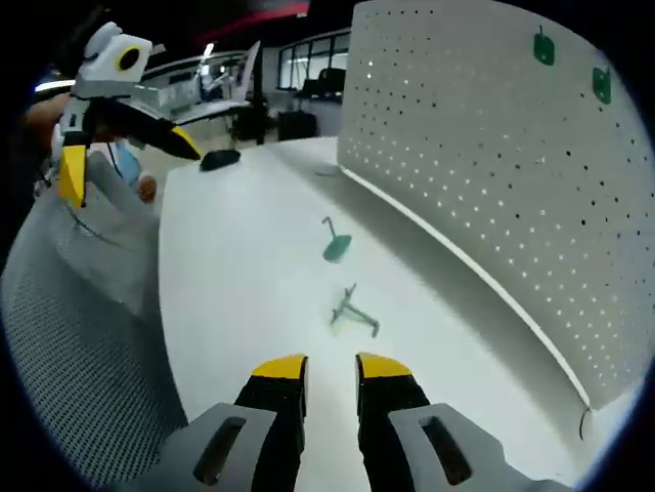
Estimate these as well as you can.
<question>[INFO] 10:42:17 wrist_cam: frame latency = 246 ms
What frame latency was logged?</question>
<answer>246 ms</answer>
<question>If you stretched a string from the point at <314, 279> straight to the perforated mounting plate located at <480, 174>, how long would it be in centimeters?</question>
<answer>23.2 centimetres.</answer>
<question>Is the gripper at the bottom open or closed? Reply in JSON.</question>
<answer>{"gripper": "open"}</answer>
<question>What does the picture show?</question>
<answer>A wrist-level view of a gripper over a white table with small green hook-like pieces, beside a white pegboard.</answer>
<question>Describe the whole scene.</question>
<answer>A gripper with yellow-tipped fingers is over a white table where two small green hook-like pieces lie. A white perforated board stands along the right side, with two more green pieces on it near the top. Another yellow-tipped gripper is at the upper left, with an office-like room in the background.</answer>
<question>What's the distance to the point at <198, 90> from the camera position in centimeters?</question>
<answer>303.4 centimetres.</answer>
<question>How far back from the lens is the perforated mounting plate located at <480, 174> in centimeters?</question>
<answer>20.4 centimetres.</answer>
<question>How far off is the point at <483, 251> from whoever took this picture in centimeters?</question>
<answer>23.6 centimetres.</answer>
